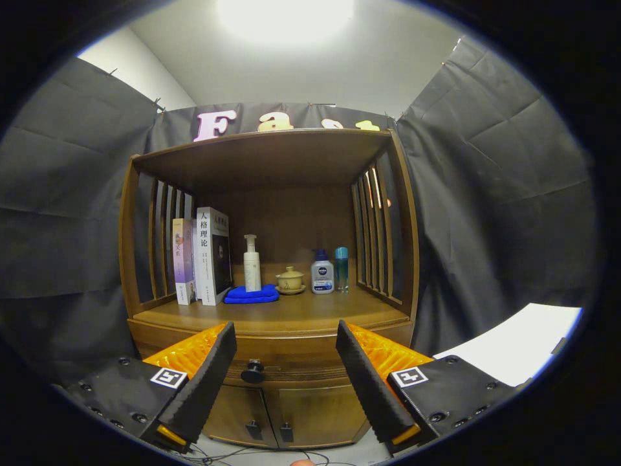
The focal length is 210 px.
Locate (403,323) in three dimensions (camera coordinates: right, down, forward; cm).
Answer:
(16.7, 17.6, 31.2)

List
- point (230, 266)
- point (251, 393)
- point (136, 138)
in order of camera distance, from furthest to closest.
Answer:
point (136, 138) → point (230, 266) → point (251, 393)

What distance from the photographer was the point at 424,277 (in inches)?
40.90

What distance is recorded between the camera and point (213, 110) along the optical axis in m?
1.249

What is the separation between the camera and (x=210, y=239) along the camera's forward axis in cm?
45.6

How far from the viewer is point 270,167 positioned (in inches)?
19.76

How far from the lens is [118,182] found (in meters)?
0.688

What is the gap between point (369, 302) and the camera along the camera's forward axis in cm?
44.7

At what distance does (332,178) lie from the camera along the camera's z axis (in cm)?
61.5

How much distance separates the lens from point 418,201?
1151 mm

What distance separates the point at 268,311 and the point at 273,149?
39.1 centimetres

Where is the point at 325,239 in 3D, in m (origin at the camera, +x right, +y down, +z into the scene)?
(0.049, 0.024, 0.673)

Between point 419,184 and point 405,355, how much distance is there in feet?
4.392

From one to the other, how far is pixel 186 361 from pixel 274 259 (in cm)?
57.7

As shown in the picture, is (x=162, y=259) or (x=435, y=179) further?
(x=435, y=179)

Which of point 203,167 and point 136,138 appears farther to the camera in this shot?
point 136,138

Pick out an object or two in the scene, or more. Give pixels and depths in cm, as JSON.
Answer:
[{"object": "black coded marker", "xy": [168, 378], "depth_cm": 5.3}]

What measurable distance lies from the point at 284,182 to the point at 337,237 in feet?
0.845
